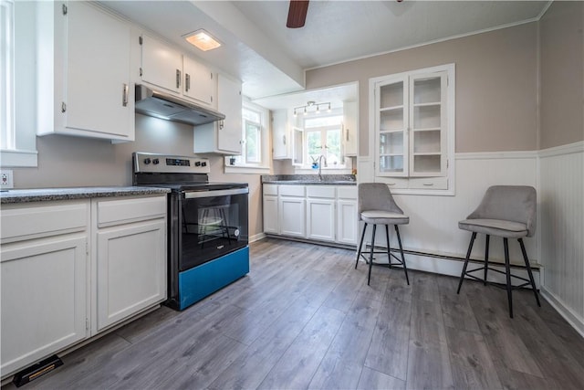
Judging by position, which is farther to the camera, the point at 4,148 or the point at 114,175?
the point at 114,175

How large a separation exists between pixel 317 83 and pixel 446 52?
1453mm

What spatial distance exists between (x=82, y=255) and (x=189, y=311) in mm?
798

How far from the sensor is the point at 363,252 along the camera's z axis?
2.72 m

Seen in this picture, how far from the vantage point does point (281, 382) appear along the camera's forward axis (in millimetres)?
1189

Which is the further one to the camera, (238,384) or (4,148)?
(4,148)

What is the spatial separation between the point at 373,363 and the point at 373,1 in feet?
8.57

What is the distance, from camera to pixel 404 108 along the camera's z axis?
8.93 ft

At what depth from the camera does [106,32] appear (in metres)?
1.72

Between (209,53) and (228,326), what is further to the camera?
(209,53)

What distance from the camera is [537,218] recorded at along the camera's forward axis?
7.24 feet

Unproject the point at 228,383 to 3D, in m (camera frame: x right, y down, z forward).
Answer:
(-0.30, 0.89, 1.19)

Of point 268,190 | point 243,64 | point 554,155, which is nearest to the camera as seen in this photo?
point 554,155

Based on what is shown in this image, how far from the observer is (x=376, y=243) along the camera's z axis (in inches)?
116

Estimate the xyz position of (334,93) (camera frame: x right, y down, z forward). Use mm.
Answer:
(576, -1375, 3389)

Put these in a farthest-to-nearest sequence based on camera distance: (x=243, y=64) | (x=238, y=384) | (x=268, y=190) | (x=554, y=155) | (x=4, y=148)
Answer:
(x=268, y=190)
(x=243, y=64)
(x=554, y=155)
(x=4, y=148)
(x=238, y=384)

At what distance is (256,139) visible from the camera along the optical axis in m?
4.02

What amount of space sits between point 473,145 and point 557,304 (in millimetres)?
1452

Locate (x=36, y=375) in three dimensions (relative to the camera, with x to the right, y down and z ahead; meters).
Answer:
(-1.23, 0.87, 1.21)

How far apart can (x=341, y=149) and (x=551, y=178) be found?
2435mm

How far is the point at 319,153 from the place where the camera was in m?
4.27

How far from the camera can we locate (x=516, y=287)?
2.10 m

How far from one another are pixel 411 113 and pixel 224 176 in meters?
2.31
